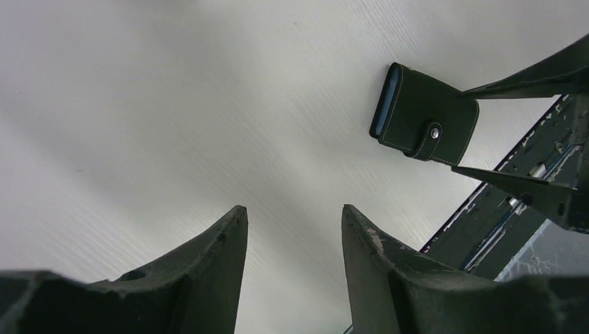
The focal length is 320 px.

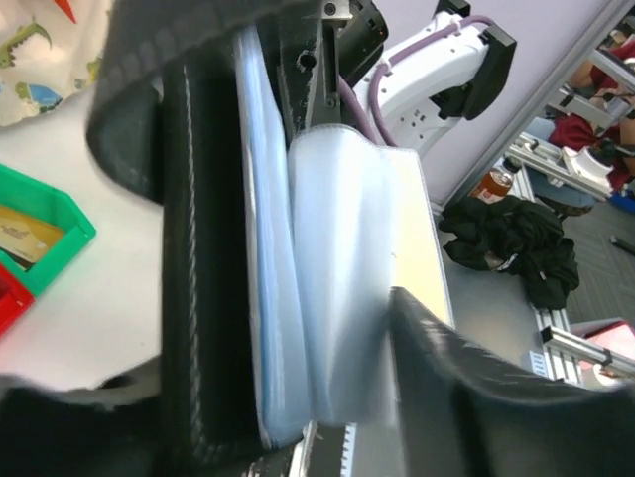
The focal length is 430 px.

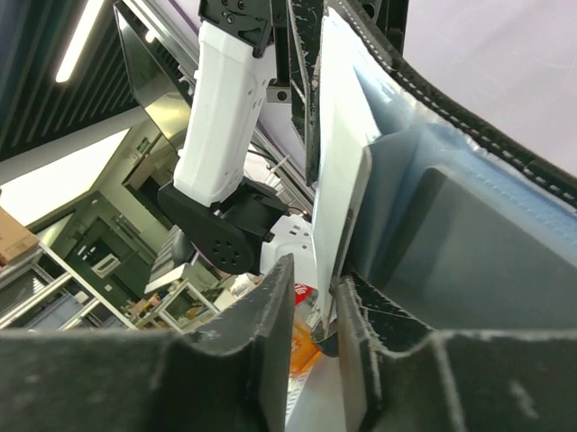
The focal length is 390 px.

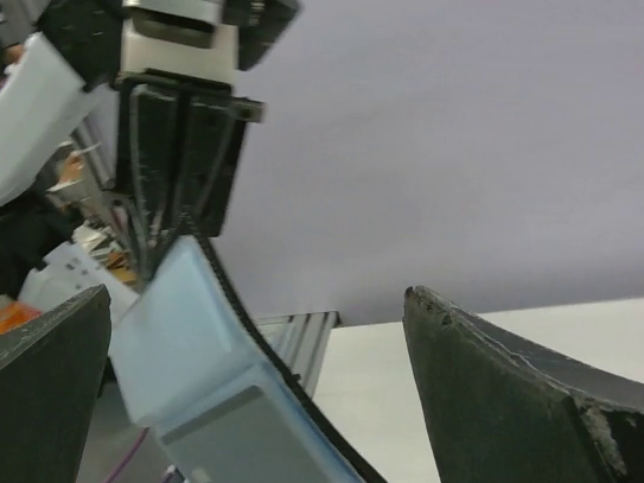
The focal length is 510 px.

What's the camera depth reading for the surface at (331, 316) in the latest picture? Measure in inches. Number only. 31.8
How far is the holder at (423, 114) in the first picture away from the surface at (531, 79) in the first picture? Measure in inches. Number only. 3.8
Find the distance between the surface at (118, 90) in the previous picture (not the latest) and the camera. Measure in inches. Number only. 163.9
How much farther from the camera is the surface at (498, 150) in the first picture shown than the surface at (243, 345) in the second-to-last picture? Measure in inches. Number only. 12.0
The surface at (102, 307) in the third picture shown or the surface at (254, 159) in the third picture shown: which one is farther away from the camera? surface at (102, 307) in the third picture shown
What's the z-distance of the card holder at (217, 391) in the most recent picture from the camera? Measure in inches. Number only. 8.7
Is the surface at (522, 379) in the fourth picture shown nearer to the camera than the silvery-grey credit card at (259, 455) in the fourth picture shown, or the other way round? surface at (522, 379) in the fourth picture shown
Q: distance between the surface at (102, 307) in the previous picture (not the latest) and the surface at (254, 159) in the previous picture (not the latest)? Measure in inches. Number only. 121.7
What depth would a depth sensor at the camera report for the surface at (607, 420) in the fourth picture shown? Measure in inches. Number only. 2.6
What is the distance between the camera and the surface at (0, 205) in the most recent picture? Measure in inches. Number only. 16.8
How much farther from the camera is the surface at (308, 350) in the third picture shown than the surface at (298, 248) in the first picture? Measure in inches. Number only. 18.9
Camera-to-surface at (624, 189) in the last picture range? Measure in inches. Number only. 25.6
